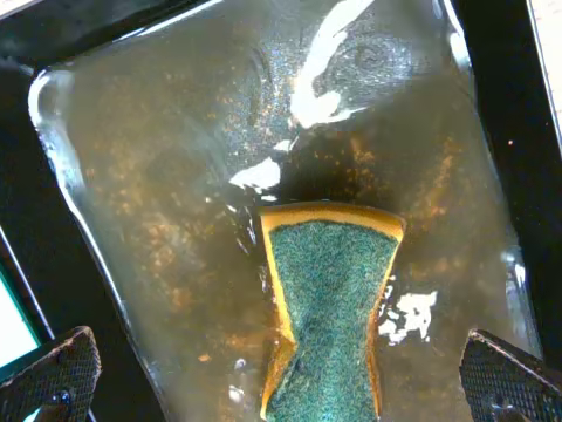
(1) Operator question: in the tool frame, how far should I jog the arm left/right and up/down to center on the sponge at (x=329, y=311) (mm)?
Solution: 20mm right, then 24mm down
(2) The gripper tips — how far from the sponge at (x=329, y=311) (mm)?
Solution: 53mm
